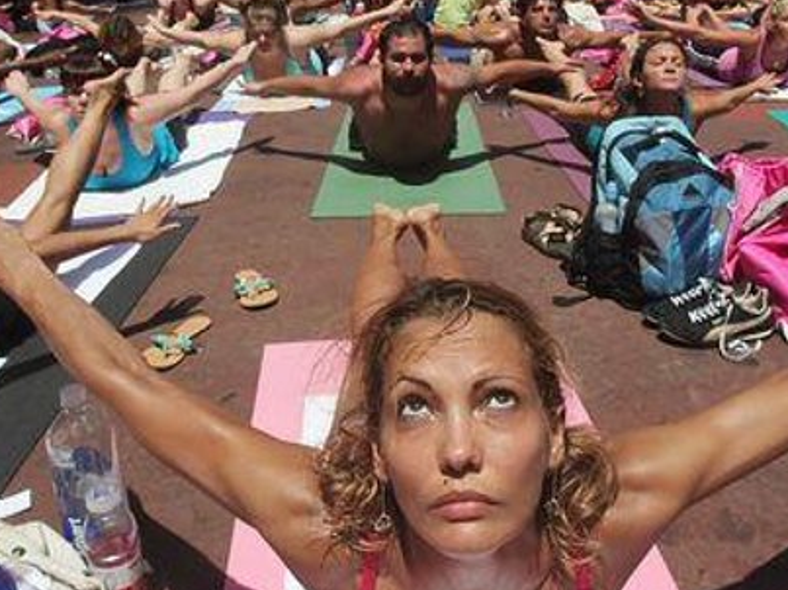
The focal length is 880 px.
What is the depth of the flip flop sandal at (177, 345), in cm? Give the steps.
Opposite edges: (147, 363), (210, 317)
Real span: about 36.9 cm
Span in the image = sqrt((210 - 147)^2 + (363 - 317)^2) = 78 px
Depth = focal length * real span / span in the image = 880 * 36.9 / 78 = 416.3 cm
